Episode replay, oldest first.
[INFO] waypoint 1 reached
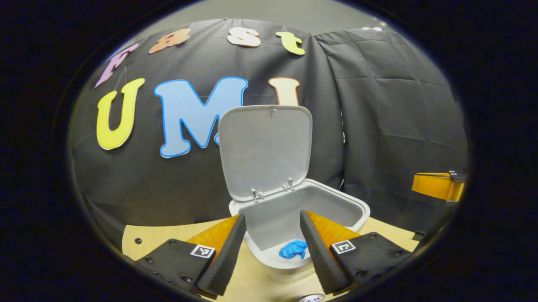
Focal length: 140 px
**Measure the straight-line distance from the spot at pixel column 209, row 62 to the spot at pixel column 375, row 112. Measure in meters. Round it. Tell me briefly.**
I get 1.00 m.

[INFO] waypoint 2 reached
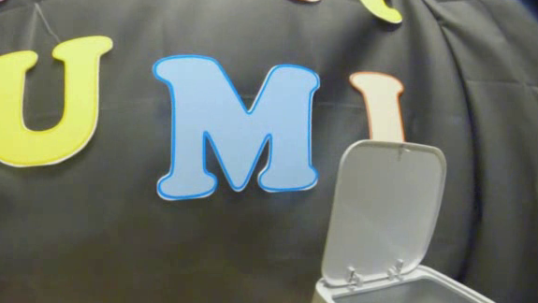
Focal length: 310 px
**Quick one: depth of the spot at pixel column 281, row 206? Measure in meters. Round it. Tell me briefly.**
Looks like 0.67 m.

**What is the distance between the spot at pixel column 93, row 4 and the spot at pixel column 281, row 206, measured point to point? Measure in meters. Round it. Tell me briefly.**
Roughly 0.71 m in a straight line.

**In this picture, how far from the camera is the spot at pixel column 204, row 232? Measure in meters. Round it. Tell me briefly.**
Approximately 0.60 m.

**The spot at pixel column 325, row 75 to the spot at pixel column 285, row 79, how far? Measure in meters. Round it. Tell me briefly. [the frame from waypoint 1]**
The distance is about 0.31 m.

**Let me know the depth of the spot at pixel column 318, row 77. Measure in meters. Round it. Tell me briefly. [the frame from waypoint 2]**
About 0.74 m from the camera.

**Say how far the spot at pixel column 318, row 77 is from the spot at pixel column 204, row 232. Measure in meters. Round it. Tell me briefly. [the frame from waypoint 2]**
Roughly 0.51 m in a straight line.

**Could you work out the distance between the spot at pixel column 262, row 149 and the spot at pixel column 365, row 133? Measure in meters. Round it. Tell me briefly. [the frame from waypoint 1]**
Close to 0.70 m.

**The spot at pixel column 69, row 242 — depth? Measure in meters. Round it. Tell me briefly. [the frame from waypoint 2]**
It's roughly 0.48 m from the lens.

